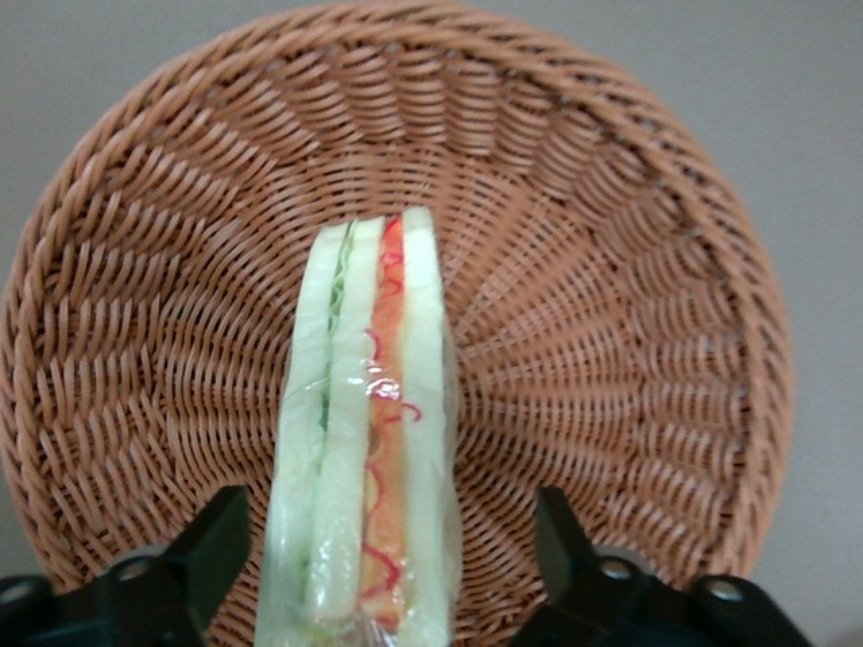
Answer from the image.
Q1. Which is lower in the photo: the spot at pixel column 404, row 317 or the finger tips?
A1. the finger tips

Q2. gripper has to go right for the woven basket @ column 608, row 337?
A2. yes

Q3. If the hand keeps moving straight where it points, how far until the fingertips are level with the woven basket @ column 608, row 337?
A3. about 2.7 in

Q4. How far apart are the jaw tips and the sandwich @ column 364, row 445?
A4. about 1.2 in

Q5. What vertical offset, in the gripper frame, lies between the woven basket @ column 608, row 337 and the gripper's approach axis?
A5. 1.5 in up

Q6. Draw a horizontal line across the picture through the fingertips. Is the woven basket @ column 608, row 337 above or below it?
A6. above

